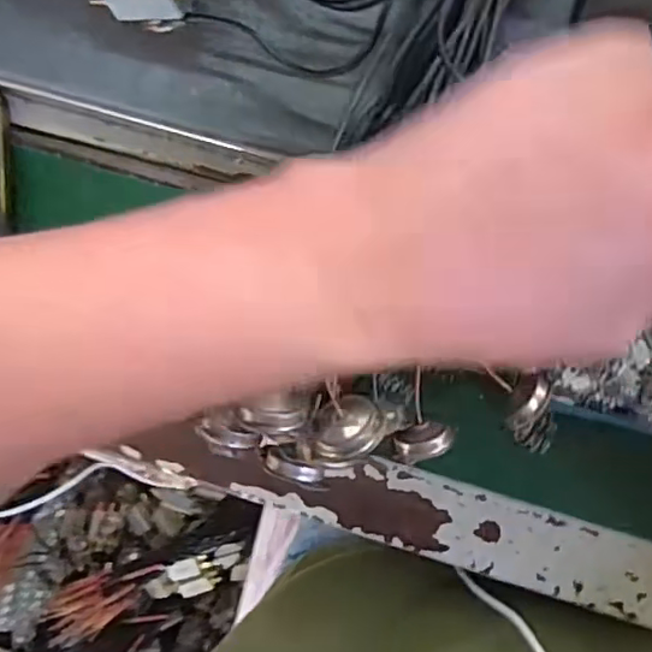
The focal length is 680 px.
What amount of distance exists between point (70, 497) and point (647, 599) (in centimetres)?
82.1

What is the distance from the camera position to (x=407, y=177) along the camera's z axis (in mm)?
164

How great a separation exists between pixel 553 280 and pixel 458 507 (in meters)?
0.198

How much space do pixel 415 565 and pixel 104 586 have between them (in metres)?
0.543

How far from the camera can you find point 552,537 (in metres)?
0.319

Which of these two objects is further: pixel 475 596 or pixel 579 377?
pixel 475 596

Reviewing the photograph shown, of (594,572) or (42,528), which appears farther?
(42,528)

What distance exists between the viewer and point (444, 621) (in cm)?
32.4

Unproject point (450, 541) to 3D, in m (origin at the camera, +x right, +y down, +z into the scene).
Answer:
(0.062, 0.105, 0.329)

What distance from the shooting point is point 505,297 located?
15.9 cm

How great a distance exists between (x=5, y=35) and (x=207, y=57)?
3.81 inches

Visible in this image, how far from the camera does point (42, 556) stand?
35.81 inches

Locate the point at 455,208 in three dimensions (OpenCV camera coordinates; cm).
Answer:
(3.1, -2.8, 15.8)

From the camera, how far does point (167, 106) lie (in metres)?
0.314

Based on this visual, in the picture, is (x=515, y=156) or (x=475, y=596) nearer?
(x=515, y=156)

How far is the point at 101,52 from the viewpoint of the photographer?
31.7 cm

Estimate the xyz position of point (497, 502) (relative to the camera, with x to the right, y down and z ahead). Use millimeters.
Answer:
(84, 85, 324)

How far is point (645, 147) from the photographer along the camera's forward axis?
14.8 centimetres

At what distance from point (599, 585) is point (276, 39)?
294 millimetres

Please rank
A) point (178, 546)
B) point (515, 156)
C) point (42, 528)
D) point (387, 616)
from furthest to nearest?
point (42, 528), point (178, 546), point (387, 616), point (515, 156)

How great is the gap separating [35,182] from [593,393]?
0.302 m

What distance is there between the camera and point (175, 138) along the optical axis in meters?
0.348

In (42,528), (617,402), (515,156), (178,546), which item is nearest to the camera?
(515,156)
